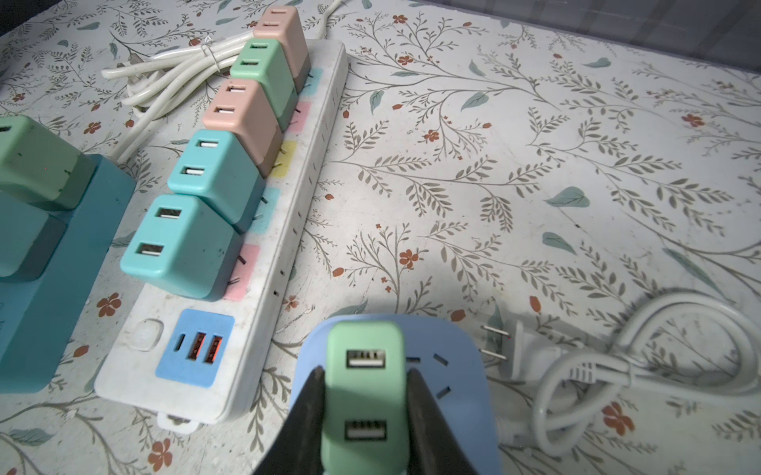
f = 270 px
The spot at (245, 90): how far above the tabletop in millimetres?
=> 76
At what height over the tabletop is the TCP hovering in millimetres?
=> 74
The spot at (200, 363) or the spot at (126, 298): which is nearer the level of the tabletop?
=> spot at (126, 298)
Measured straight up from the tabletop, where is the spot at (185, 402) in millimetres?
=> 30
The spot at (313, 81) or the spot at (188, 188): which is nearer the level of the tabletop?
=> spot at (313, 81)
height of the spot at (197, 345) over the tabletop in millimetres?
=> 27
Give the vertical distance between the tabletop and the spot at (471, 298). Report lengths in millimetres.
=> 0
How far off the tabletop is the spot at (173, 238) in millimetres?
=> 76
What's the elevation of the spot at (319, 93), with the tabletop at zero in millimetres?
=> 30
